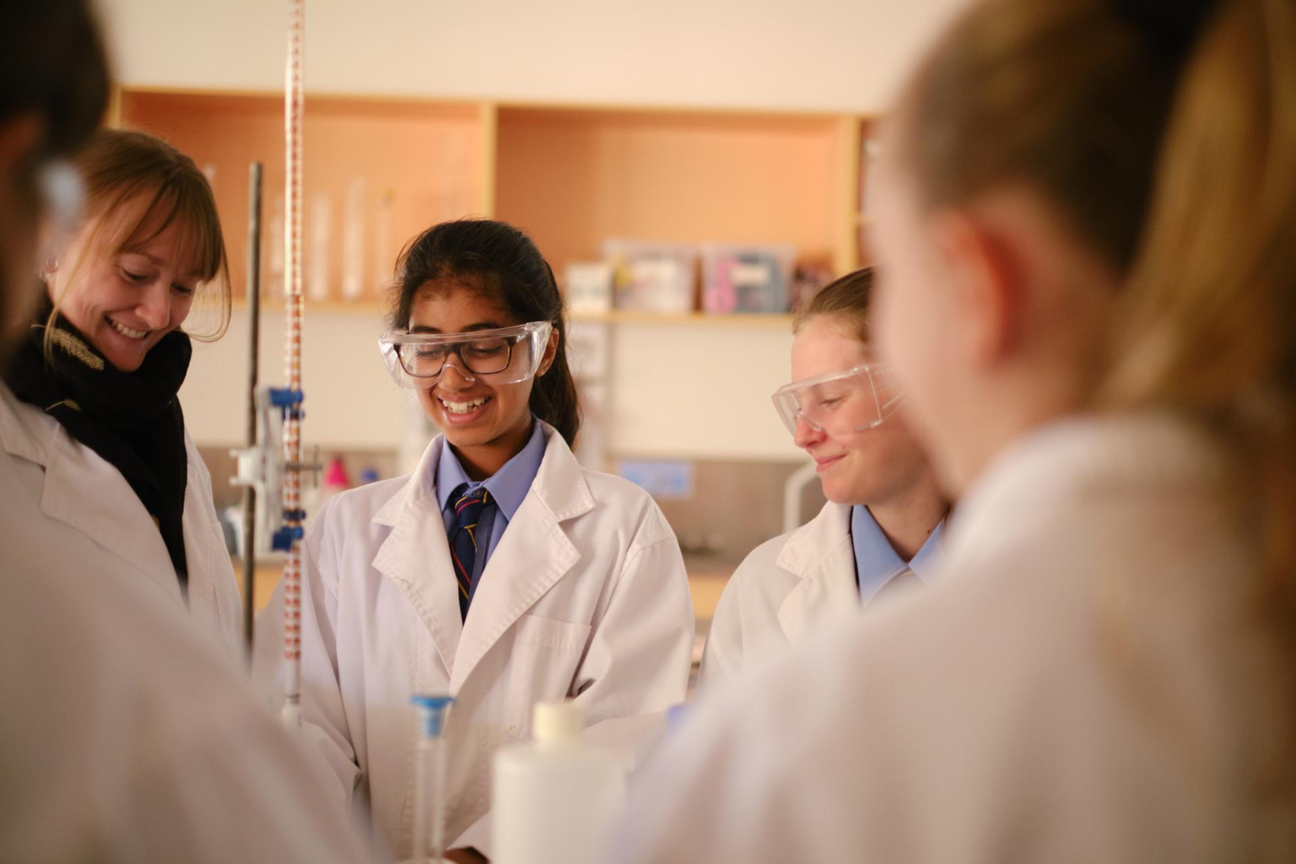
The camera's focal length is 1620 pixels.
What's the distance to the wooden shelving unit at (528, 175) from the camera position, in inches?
109.9 in
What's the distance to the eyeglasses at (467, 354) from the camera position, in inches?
62.7 in
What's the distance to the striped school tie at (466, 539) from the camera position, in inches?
63.6 in
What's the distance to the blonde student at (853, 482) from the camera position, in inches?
60.7 in
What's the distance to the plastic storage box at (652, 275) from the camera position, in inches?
107.3 in
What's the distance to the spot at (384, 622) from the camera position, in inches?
61.5 in
